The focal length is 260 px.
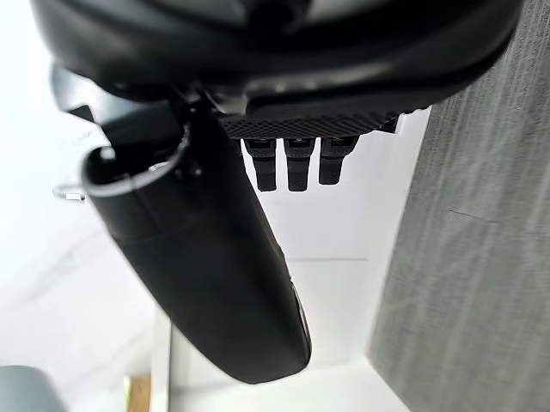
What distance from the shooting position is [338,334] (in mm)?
918

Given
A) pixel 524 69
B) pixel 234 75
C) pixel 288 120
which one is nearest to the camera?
pixel 234 75

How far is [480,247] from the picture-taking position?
64.9cm

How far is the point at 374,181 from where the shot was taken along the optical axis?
2.622ft

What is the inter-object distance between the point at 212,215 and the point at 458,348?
34.43 inches

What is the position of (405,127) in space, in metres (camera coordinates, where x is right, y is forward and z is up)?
(0.380, 0.784, 0.254)

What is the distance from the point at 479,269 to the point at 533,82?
0.45 metres

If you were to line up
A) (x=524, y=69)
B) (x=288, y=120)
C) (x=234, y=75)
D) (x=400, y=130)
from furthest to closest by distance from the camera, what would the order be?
(x=400, y=130) → (x=524, y=69) → (x=288, y=120) → (x=234, y=75)

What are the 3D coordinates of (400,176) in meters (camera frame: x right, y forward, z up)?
(0.389, 0.830, 0.111)

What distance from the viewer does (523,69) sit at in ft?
1.88

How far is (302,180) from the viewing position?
17.7 centimetres

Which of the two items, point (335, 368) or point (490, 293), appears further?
point (335, 368)

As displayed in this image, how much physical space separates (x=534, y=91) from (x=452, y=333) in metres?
0.62

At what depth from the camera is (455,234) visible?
0.71m

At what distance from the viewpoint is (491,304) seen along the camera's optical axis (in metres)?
0.62

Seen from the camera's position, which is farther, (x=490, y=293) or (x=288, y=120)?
(x=490, y=293)

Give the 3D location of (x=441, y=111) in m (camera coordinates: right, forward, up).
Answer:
(0.479, 0.765, 0.296)

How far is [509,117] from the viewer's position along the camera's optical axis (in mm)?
600

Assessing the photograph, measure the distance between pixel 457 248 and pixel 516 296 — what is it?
0.535 feet

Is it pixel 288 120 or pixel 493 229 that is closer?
pixel 288 120

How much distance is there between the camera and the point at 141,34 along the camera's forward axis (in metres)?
0.04

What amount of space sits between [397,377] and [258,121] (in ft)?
3.44

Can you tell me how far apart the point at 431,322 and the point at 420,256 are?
191mm
